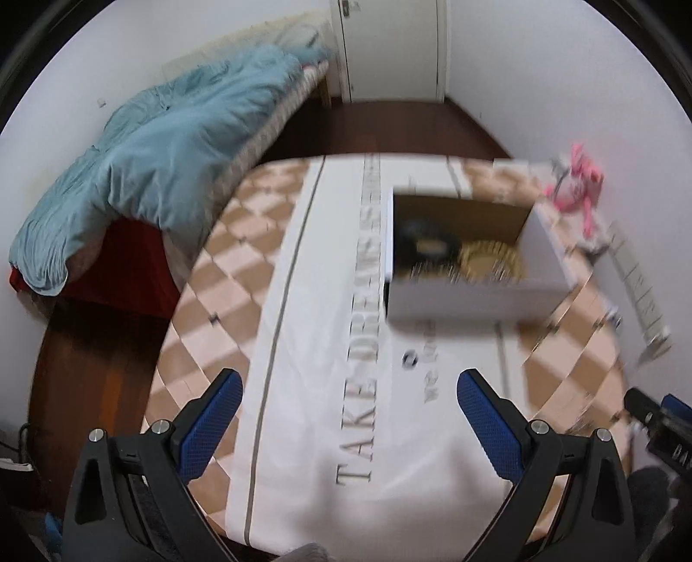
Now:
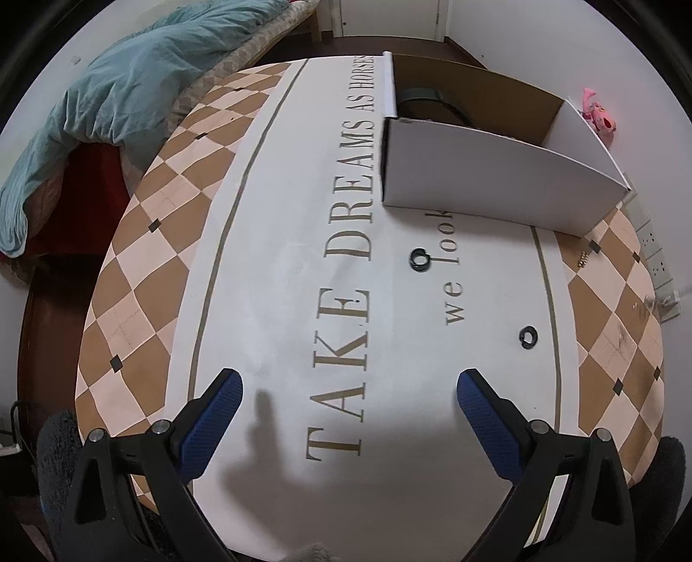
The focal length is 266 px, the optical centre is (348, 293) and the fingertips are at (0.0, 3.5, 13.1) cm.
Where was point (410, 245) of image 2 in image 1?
[404, 348]
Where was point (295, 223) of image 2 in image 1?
[326, 332]
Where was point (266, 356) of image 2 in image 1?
[310, 422]
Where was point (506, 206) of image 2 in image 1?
[473, 314]
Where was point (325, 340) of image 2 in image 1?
[349, 411]
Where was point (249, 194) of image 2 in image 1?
[291, 305]
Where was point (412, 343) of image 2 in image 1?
[404, 412]
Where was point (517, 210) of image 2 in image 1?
[483, 315]
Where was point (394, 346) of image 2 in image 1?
[392, 414]
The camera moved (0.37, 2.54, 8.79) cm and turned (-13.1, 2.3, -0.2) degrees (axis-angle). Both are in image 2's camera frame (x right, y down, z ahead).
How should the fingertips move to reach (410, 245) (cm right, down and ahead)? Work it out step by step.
Same point in image 1: (404, 348)
Lens distortion: too large to triangulate
Estimated depth ≈ 16.0 cm
Right of the camera ≈ 3.9 cm
Down from the camera ≈ -3.0 cm
Offset = (right, down, depth) − fingertips = (3.9, -3.0, 16.0) − (0.0, 3.5, 13.1) = (3.9, -6.5, 2.9) cm
If I closed now, would that point be between the fingertips? no
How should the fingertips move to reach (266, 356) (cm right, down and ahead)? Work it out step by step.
Same point in image 1: (310, 422)
Lens distortion: small
With the camera's turn undone = (310, 422) rotated by (13.1, -2.3, 0.2) degrees = (302, 354)
Disparity in x = 302 − 266 = 36 px
Pixels from centre = 302 − 348 = -46 px
Depth = (focal length × move right − pixels from centre × move ahead) / disparity = (266 × 0.37 − (-46) × 8.79) / 36 = (98.42 − (-404.34)) / 36 = 502.76 / 36 = 14.0 cm
Right of the camera ≈ -4.5 cm
Down from the camera ≈ 3.4 cm
Offset = (right, down, depth) − fingertips = (-4.5, 3.4, 14.0) − (0.0, 3.5, 13.1) = (-4.5, -0.1, 0.9) cm
If I closed now, would that point be between the fingertips? maybe
